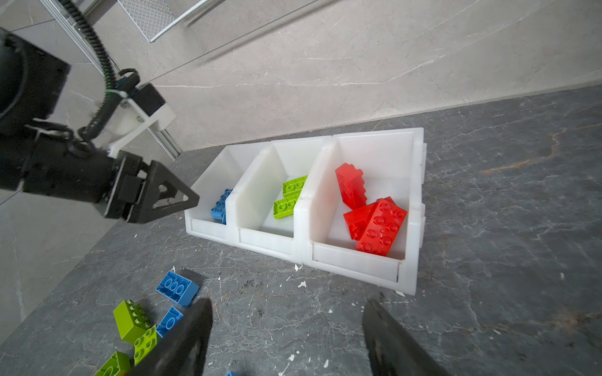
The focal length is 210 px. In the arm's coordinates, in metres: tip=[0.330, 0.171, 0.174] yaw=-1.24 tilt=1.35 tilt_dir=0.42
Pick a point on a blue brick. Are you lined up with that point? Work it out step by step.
Blue brick: at (178, 289)
Where the gripper would land if lowered straight down: below the picture
Error right in the picture ≈ -0.228 m
Error up in the picture ≈ 0.113 m
Picture right, in the arm's axes = (cos(yaw), sin(yaw)) = (cos(-1.24), sin(-1.24)) = (0.325, -0.946)
Picture up, in the arm's axes = (-sin(yaw), cos(yaw)) = (0.946, 0.325)
Move = error right × picture right + error up × picture up = -0.228 × (0.325, -0.946) + 0.113 × (0.946, 0.325) = (0.033, 0.252) m
Target = tip + move = (0.330, 0.171) + (0.033, 0.252) = (0.363, 0.423) m
Distance to move = √(0.033² + 0.252²) = 0.254 m
Lined up (within 0.02 m)? 0.254 ≥ 0.02, so no
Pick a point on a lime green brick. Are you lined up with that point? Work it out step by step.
Lime green brick: at (145, 343)
Where the gripper would land if lowered straight down: below the picture
Error right in the picture ≈ -0.251 m
Error up in the picture ≈ 0.049 m
Picture right, in the arm's axes = (cos(yaw), sin(yaw)) = (cos(-1.24), sin(-1.24)) = (0.325, -0.946)
Picture up, in the arm's axes = (-sin(yaw), cos(yaw)) = (0.946, 0.325)
Move = error right × picture right + error up × picture up = -0.251 × (0.325, -0.946) + 0.049 × (0.946, 0.325) = (-0.035, 0.253) m
Target = tip + move = (0.330, 0.171) + (-0.035, 0.253) = (0.295, 0.424) m
Distance to move = √((-0.035)² + 0.253²) = 0.255 m
Lined up (within 0.02 m)? 0.255 ≥ 0.02, so no
